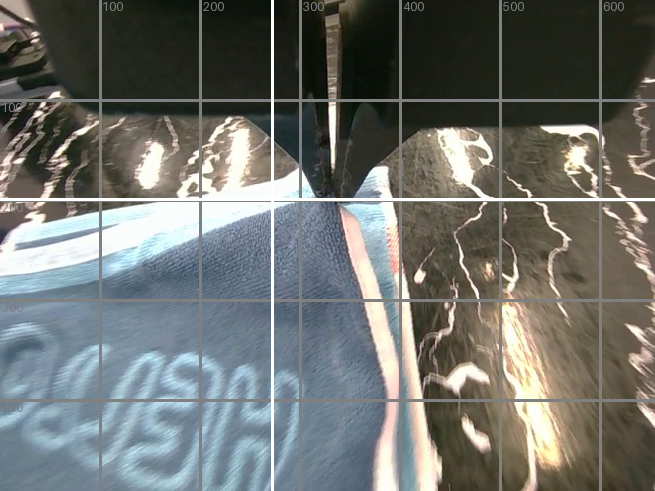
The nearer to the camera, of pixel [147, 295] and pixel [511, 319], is pixel [511, 319].
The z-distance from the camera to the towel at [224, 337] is 17.7 centimeters.
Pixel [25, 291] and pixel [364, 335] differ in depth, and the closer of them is pixel [364, 335].
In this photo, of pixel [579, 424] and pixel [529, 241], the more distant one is pixel [529, 241].
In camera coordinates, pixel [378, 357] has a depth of 15.9 centimeters.
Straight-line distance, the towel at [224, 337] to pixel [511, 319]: 12.2 centimeters.
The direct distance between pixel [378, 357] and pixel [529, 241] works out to 8.8 centimeters.
